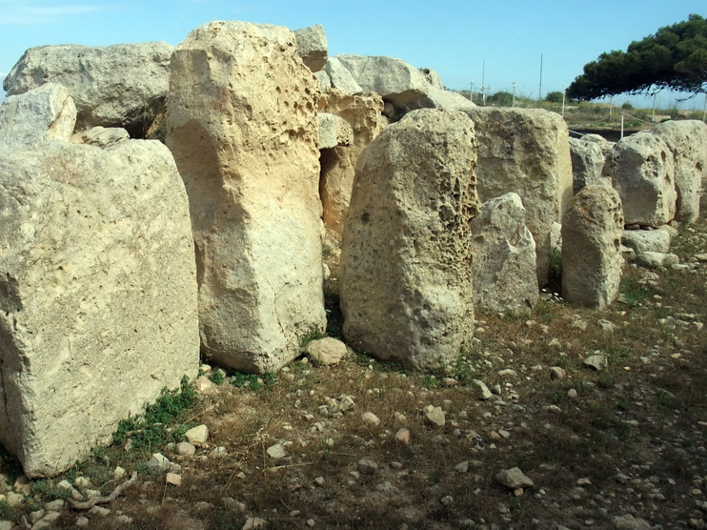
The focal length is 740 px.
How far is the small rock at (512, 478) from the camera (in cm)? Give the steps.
Opposite edges: (497, 481), (530, 478)
Real span ≈ 17.6 cm
Span in pixels = √((530 - 497)² + (481 - 478)²) = 33 px
Depth = focal length × real span / span in pixels = 740 × 17.6 / 33 = 394.7 cm
